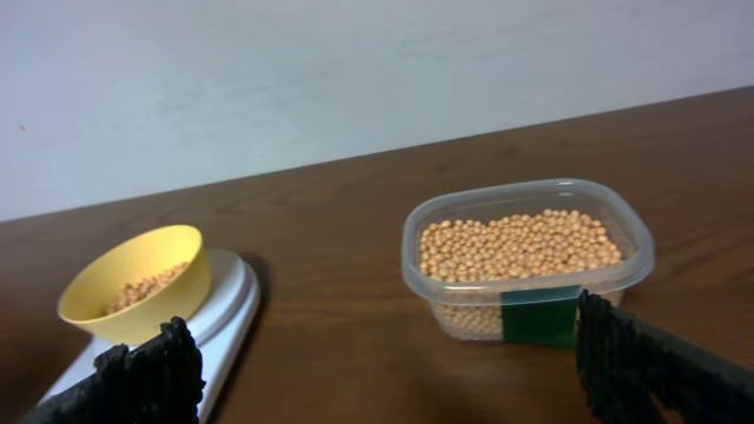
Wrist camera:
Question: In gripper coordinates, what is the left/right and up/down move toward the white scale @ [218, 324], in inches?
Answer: Left 5.2 inches, down 5.9 inches

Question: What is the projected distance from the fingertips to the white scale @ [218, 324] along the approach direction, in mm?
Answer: ~180 millimeters

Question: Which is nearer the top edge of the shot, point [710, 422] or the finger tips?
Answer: The finger tips

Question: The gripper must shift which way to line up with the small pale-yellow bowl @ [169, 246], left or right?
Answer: Left

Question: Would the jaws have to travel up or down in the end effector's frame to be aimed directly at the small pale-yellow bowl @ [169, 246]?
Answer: Down

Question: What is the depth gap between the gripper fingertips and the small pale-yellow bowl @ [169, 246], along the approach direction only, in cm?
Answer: ~26.0 centimeters

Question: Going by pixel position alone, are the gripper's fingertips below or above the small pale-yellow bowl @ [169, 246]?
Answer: Below

